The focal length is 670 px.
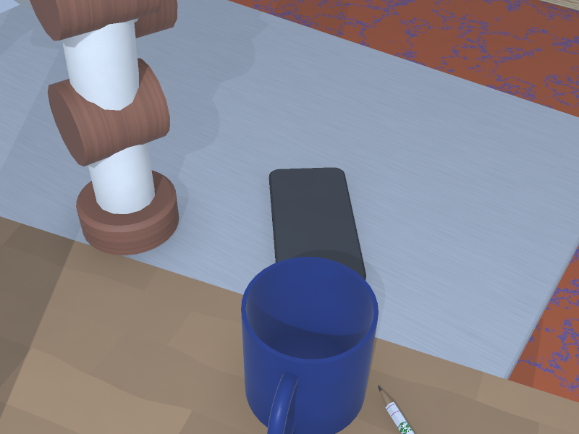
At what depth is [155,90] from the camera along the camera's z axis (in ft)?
1.66

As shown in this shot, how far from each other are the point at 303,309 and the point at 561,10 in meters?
2.56

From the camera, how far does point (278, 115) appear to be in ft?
2.42

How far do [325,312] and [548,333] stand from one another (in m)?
1.13

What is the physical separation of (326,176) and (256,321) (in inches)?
8.66

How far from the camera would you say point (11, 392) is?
1.556ft

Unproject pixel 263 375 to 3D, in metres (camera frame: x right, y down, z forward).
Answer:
(-0.016, 0.099, 0.418)

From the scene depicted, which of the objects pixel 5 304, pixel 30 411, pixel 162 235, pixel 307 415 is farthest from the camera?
pixel 162 235

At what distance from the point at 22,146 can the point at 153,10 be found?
1.001ft

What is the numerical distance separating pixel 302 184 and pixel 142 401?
0.26 meters

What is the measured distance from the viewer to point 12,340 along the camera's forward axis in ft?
1.67

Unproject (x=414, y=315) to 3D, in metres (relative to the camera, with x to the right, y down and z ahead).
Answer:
(0.099, 0.078, 0.533)

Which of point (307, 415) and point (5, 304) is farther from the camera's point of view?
point (5, 304)

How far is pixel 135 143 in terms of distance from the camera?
1.706 ft

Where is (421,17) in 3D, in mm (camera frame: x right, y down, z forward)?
(508, -767, 2574)

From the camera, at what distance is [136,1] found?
432 millimetres

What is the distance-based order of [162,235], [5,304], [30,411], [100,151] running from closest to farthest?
[30,411] → [100,151] → [5,304] → [162,235]

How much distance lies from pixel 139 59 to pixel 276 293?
0.21 m

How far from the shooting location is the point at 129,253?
0.57 m

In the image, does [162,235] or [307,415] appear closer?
[307,415]

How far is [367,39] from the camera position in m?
2.44

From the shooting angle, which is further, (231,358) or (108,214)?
(108,214)

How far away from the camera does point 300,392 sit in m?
0.41
